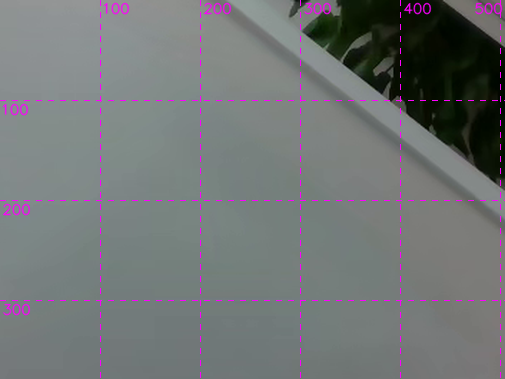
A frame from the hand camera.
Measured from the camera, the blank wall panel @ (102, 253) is 0.64 m away.
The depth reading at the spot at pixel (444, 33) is 3.53 m.
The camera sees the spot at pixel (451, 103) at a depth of 3.49 m.
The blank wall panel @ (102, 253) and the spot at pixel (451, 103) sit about 3.02 m from each other.
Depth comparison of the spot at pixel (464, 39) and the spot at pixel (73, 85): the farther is the spot at pixel (464, 39).
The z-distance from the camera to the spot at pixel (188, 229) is 0.70 m.
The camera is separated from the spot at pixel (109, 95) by 0.78 m.
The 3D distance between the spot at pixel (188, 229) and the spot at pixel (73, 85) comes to 0.17 m.
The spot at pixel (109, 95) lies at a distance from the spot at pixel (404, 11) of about 3.00 m.
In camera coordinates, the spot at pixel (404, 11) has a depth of 3.61 m.
